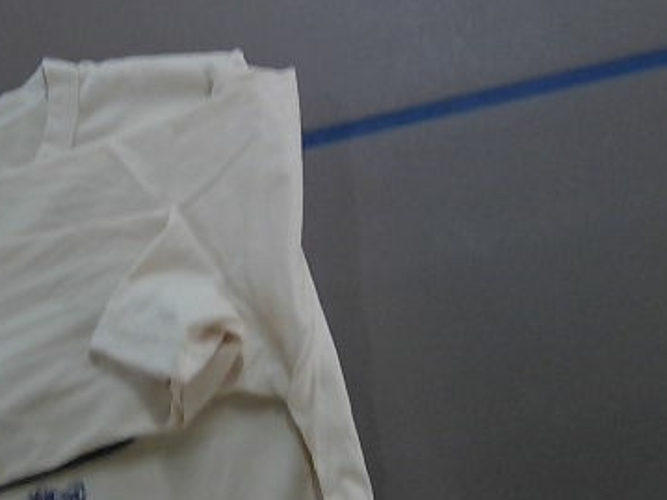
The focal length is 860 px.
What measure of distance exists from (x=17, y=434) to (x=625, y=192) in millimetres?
309

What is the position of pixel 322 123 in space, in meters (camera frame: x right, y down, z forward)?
(-0.006, -0.066, 0.450)

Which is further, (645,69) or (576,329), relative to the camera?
(645,69)

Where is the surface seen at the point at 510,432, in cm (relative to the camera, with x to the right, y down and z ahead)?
(7.7, 8.0, 39.1)

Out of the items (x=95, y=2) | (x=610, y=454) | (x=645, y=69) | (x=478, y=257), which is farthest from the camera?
(x=95, y=2)

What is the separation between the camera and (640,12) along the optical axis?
0.461 metres

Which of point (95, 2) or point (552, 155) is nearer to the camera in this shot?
point (552, 155)

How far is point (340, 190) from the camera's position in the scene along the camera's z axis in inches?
17.16

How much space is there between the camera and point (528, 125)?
0.442m

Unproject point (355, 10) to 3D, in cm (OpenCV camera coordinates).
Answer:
(1.2, -13.2, 47.3)

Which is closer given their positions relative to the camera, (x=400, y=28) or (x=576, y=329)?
(x=576, y=329)

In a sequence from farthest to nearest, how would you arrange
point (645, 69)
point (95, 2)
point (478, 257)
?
point (95, 2)
point (645, 69)
point (478, 257)

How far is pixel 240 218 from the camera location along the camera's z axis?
425 millimetres

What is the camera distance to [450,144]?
1.447 ft

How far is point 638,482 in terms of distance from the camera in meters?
0.382

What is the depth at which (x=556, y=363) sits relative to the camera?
40.1 centimetres

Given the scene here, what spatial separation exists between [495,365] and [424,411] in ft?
0.127

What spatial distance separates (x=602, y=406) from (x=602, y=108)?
0.487 ft

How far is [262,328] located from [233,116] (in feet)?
0.381

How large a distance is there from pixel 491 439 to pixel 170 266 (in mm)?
170

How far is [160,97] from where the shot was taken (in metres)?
0.458

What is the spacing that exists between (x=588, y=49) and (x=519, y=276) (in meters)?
0.130

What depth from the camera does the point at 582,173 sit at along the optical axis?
431 millimetres
